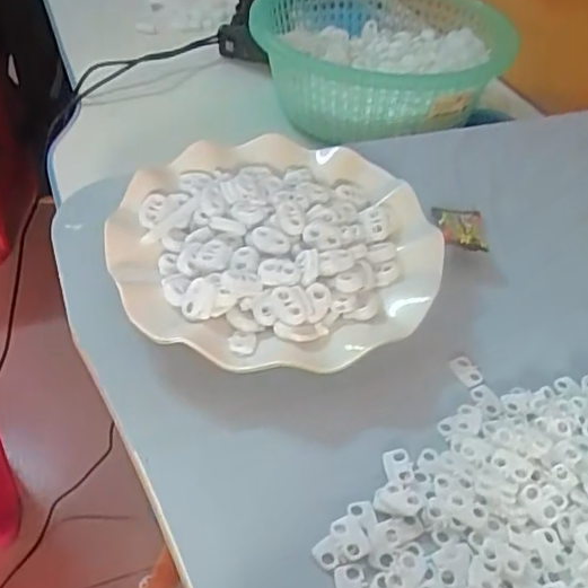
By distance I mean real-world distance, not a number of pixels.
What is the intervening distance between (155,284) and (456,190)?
0.707 feet

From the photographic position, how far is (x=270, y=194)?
1.279 feet

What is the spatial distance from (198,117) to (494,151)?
318 millimetres

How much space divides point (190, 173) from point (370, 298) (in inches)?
5.48

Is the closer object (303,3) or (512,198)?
(512,198)

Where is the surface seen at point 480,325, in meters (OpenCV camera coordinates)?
(0.103, 0.017, 0.374)

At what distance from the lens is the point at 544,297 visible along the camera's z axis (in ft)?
1.325

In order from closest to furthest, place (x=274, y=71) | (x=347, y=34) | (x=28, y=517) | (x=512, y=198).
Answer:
1. (x=512, y=198)
2. (x=274, y=71)
3. (x=347, y=34)
4. (x=28, y=517)

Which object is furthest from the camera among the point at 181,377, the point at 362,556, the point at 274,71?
the point at 274,71

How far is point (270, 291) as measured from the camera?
34.1cm

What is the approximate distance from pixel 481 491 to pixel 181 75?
1.786 ft

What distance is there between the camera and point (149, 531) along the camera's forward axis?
3.464 feet

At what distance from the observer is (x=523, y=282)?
410 mm

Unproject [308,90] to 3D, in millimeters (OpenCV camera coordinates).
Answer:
(12, -167, 562)

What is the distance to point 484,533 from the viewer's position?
0.285 meters

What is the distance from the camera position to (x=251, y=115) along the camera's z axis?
65.4 cm

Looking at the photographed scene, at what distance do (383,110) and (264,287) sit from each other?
10.46 inches

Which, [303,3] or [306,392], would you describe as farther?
[303,3]

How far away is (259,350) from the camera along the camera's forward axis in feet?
1.075

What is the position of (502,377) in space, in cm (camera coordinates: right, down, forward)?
(10.8, 4.3, 35.0)

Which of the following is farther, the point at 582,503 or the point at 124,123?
the point at 124,123

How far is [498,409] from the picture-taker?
33.4cm

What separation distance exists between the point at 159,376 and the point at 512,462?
170 mm
